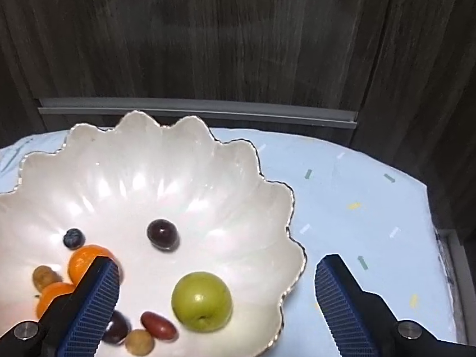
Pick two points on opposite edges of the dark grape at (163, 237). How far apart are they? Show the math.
Real size ≈ 3.5 cm
Edge pixels: (155, 219), (171, 252)
Size in pixels = √((171 − 155)² + (252 − 219)²) = 37 px
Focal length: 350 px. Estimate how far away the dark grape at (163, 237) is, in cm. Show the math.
Depth = focal length × real size ÷ size in pixels = 350 × 3.5 ÷ 37 = 33.1 cm
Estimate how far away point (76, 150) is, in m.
0.341
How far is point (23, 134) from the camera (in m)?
0.657
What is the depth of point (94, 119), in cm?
59.5
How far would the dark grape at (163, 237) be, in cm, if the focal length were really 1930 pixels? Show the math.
Depth = focal length × real size ÷ size in pixels = 1930 × 3.5 ÷ 37 = 182.6 cm
